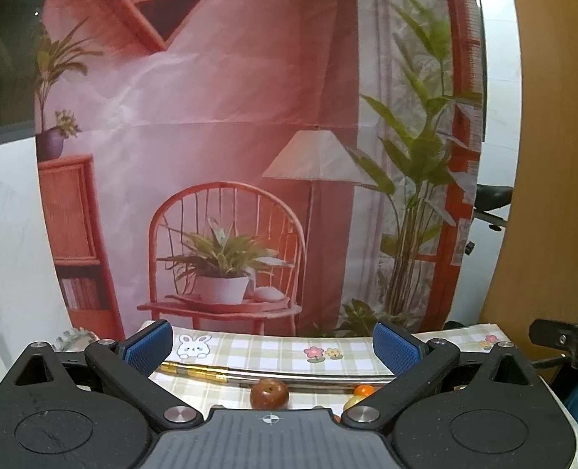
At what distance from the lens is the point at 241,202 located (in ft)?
2.597

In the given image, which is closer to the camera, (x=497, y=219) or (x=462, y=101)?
(x=462, y=101)

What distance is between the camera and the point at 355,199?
81.5 centimetres

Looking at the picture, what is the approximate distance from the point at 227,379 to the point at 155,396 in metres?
0.560

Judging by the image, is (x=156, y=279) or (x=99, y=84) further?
(x=156, y=279)

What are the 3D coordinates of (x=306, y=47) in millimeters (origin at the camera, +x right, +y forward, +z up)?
(48, 679, 467)

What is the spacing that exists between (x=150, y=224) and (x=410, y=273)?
76.8cm

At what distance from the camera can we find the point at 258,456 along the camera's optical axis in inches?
1.83

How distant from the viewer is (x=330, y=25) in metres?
0.662

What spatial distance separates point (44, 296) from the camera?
1158 mm

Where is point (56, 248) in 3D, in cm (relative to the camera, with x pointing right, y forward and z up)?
(-71.2, 76.5, -3.5)

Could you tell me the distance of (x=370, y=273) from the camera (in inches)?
35.01

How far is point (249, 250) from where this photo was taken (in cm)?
83.4

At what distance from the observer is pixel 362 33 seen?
671mm

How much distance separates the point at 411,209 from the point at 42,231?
1.543m

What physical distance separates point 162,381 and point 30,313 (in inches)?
39.46

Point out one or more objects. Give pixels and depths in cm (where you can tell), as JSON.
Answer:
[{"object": "printed backdrop", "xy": [235, 155], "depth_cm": 75.1}, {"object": "yellowish fruit", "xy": [353, 402]}, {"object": "red apple", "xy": [269, 394], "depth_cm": 48.2}]
